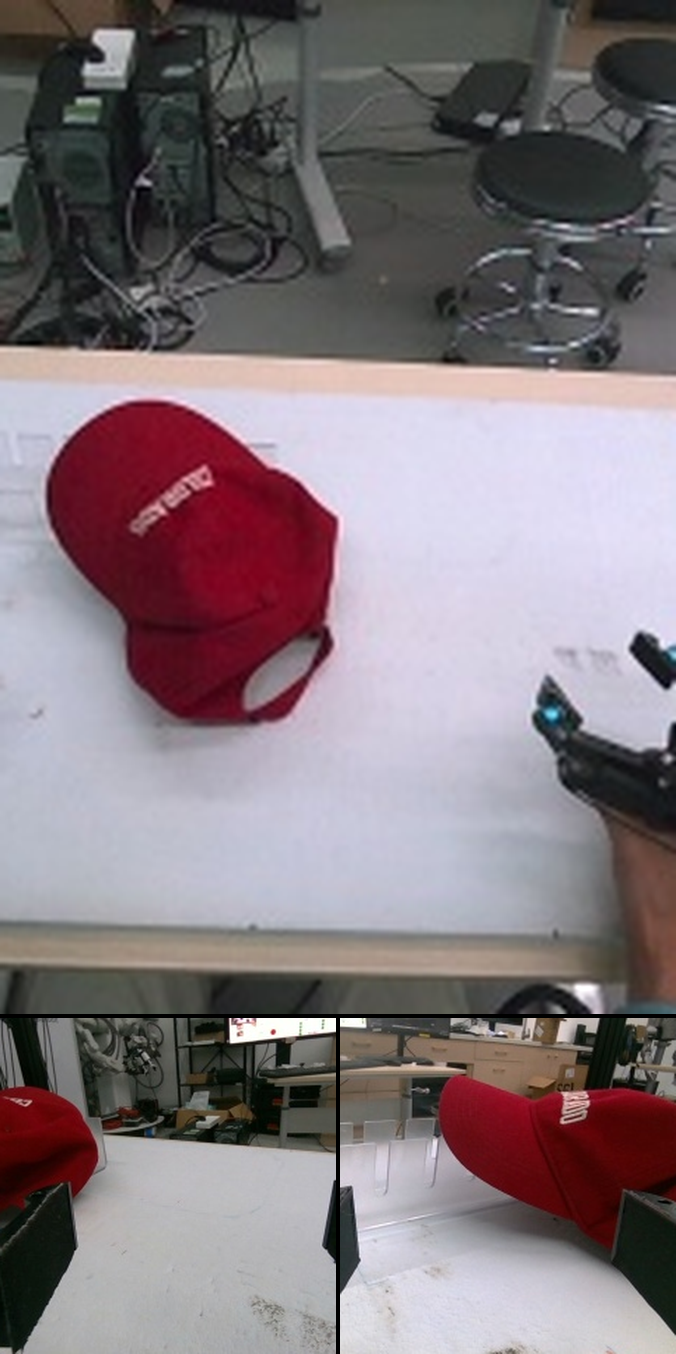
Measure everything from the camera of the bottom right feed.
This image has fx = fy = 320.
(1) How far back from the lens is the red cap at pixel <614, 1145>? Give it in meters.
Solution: 0.233 meters
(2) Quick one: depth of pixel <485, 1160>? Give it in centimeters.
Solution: 22.9 centimeters
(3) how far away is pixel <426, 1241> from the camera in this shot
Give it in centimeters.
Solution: 23.0 centimeters
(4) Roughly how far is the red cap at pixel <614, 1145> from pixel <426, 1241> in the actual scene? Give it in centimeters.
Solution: 14.8 centimeters
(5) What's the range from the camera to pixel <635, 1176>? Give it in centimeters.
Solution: 23.1 centimeters
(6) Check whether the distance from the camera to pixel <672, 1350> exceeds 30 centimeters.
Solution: no
